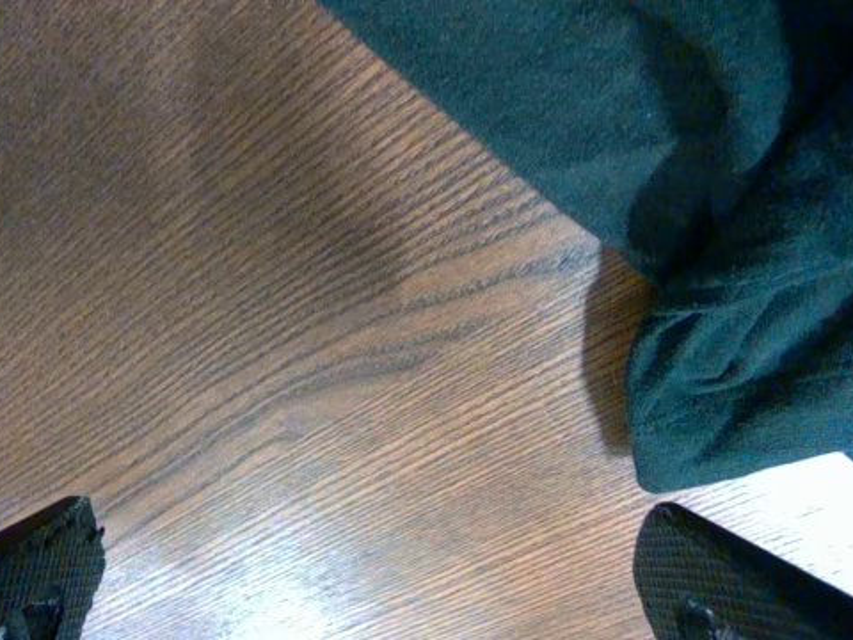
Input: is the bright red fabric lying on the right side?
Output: there's fabric on the right, but it's dark teal green rather than bright red.
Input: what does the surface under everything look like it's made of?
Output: wood, or something wood-look
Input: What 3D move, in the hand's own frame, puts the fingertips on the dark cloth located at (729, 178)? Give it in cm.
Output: right 7.4 / up 4.8 / forward 4.7
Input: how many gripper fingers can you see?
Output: there are two gripper fingers in view.
